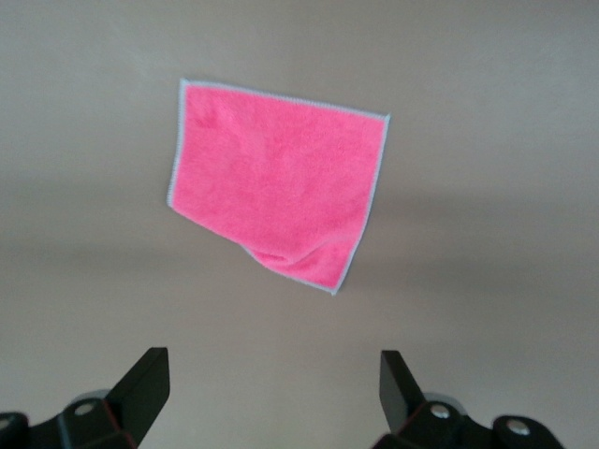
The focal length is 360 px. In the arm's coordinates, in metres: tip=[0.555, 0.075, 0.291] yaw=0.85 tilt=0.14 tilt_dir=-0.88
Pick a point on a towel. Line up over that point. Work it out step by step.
Towel: at (275, 172)
Where the gripper would land: (295, 214)
Offset right in the picture ~ -0.024 m
Offset up in the picture ~ 0.053 m
Picture right, in the arm's axes = (cos(yaw), sin(yaw)) = (cos(0.85), sin(0.85)) = (0.660, 0.751)
Picture up, in the arm's axes = (-sin(yaw), cos(yaw)) = (-0.751, 0.660)
Move = offset right * picture right + offset up * picture up = -0.024 * (0.660, 0.751) + 0.053 * (-0.751, 0.660) = (-0.056, 0.017) m
Target = tip + move = (0.555, 0.075) + (-0.056, 0.017) = (0.499, 0.092) m
Distance to move = sqrt((-0.056)**2 + 0.017**2) = 0.059 m
Lined up already (within 0.02 m)? 0.059 >= 0.02, so no
